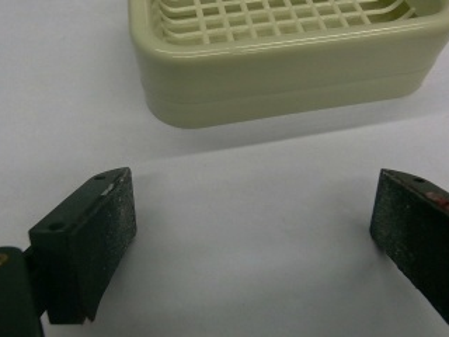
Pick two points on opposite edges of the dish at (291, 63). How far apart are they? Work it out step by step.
Physical size ≈ 11.0 cm
Edge pixels: (139, 63), (432, 63)
Apparent size = 432 - 139 = 293 px
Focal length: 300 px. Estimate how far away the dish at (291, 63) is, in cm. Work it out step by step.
Distance = focal length · physical size / apparent size = 300 · 11.0 / 293 = 11.3 cm
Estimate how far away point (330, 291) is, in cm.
9.1
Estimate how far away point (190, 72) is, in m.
0.099
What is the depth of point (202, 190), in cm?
10.8
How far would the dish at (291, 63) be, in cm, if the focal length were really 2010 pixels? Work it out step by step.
Distance = focal length · physical size / apparent size = 2010 · 11.0 / 293 = 75.5 cm
